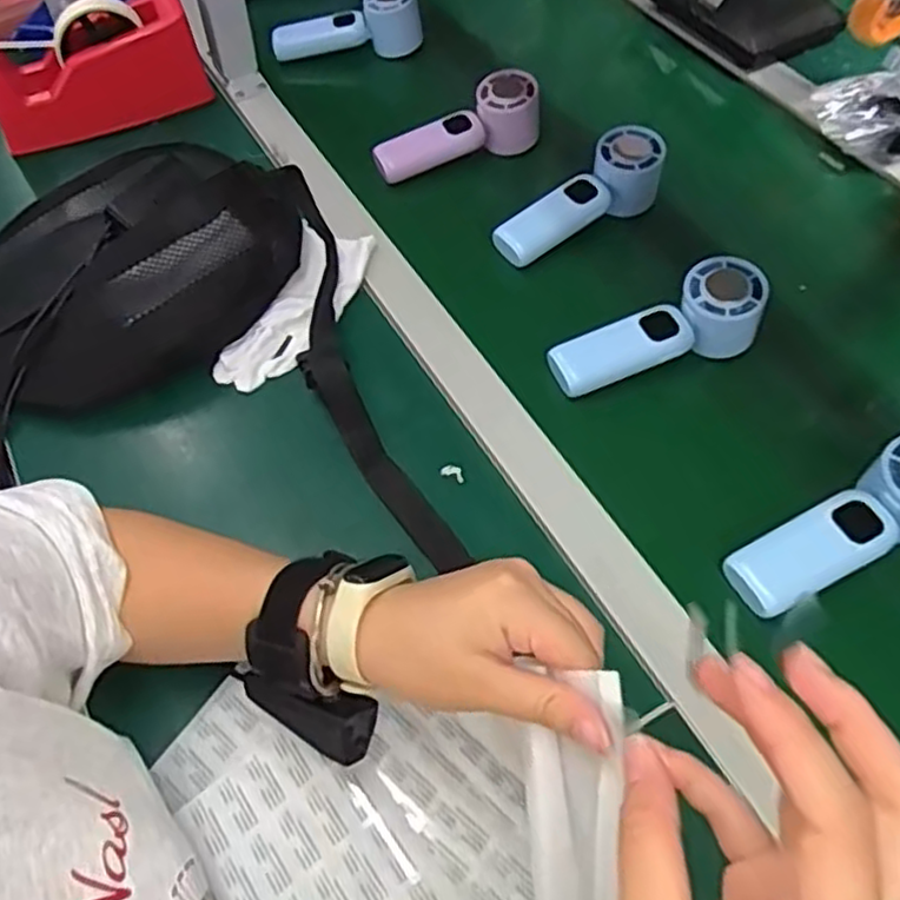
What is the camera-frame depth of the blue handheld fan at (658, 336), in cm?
56.8
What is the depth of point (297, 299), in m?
0.615
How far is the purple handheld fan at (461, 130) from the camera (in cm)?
71.5
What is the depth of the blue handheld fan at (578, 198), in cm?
65.3
